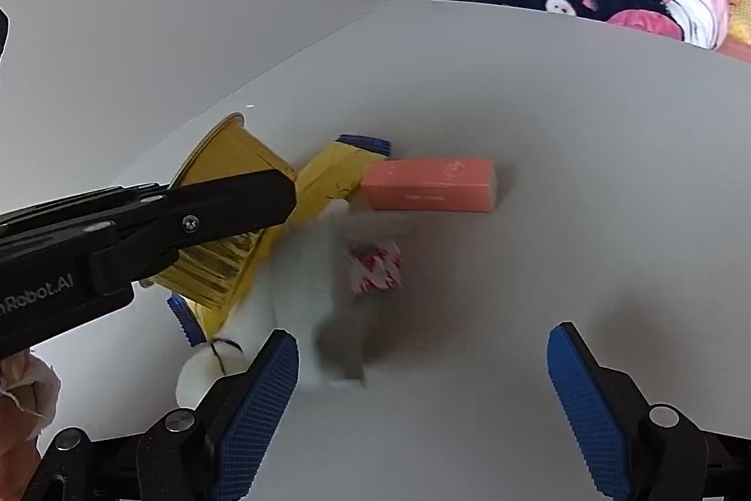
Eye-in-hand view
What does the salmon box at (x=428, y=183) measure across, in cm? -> roughly 2.6 centimetres
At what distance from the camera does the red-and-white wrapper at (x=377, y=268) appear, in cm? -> roughly 17.2 centimetres
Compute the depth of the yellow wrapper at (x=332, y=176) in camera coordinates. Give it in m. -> roughly 0.221 metres
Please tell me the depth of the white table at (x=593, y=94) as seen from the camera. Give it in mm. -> roughly 255 millimetres
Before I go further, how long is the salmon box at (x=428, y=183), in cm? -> roughly 6.8 centimetres
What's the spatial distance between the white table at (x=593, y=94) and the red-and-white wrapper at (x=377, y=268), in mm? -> roughly 188 millimetres
